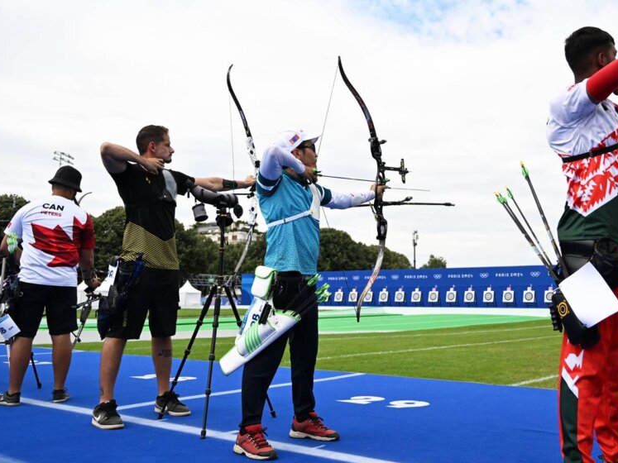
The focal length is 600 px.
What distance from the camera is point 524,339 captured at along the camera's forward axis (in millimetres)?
12353

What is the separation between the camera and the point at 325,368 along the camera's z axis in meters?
7.50

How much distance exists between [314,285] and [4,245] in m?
3.60

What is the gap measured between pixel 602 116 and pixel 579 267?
71 cm

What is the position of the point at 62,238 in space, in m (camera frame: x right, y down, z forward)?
(-2.12, 0.06, 5.28)

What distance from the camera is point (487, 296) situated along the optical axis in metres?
30.9

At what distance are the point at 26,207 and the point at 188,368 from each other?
2.78 meters

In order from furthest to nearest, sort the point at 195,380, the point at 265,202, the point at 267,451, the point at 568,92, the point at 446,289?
the point at 446,289, the point at 195,380, the point at 265,202, the point at 267,451, the point at 568,92

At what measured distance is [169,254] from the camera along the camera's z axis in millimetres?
4543

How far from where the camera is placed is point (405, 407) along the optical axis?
4629mm

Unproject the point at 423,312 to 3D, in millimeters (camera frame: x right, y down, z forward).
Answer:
(6115, 4322, 31869)

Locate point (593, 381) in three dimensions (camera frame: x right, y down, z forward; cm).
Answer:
(123, 65, 253)

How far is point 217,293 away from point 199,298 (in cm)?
4087

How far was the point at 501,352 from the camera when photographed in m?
9.49

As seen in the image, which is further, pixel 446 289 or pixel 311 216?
pixel 446 289

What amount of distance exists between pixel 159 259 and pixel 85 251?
1.48 metres

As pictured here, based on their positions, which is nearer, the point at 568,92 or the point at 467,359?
the point at 568,92

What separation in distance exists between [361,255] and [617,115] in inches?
2776

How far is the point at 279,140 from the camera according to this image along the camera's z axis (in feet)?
12.5

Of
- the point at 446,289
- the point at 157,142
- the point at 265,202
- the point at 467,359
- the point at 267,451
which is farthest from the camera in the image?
the point at 446,289

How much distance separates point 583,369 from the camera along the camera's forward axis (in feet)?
8.44

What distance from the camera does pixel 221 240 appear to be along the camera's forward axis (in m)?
4.41

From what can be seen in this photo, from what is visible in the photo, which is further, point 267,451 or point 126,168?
point 126,168
